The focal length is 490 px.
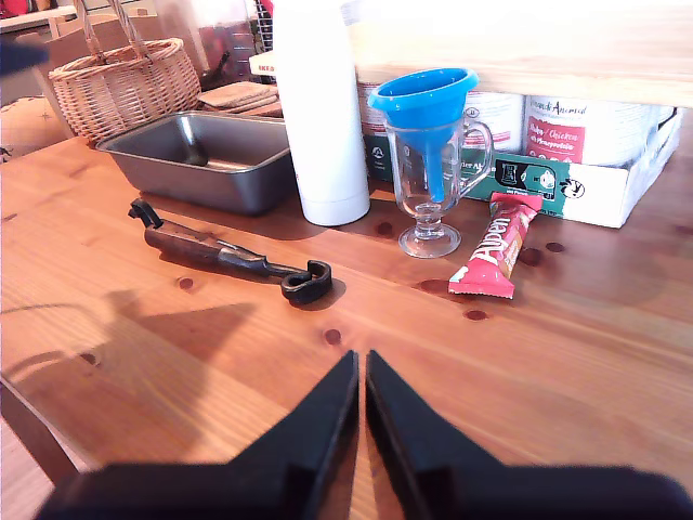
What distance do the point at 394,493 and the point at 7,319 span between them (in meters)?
0.466

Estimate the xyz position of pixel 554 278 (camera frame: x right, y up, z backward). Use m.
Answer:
(0.155, -0.015, -0.381)

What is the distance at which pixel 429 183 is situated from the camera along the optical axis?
1.312ft

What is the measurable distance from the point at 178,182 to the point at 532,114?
0.390 meters

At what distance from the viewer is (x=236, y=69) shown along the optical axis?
1080mm

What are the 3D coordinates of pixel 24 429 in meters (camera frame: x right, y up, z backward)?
(-0.215, -0.111, -0.323)

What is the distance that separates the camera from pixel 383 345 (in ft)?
1.126

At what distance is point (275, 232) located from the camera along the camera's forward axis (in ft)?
1.659

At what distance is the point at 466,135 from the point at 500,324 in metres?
0.158

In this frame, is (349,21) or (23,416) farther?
(349,21)

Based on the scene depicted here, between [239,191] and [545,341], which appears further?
[239,191]

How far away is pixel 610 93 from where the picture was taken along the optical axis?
0.341 metres

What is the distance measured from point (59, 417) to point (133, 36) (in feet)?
2.645

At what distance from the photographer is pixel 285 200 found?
1.853ft

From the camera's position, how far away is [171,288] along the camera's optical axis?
17.40 inches

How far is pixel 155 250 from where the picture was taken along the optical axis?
0.505 metres

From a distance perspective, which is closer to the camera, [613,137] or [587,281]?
[587,281]
